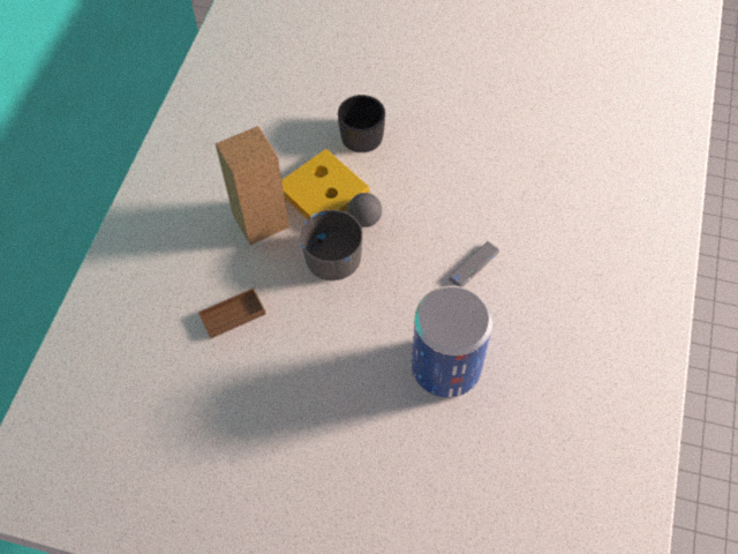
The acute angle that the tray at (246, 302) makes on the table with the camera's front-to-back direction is 64°.
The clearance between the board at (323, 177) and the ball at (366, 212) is 0.5cm.
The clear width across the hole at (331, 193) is 1.6cm.
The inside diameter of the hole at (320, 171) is 1.8cm.
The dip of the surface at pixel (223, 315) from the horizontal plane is 0°.
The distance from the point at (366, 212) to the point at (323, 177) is 9.2cm.
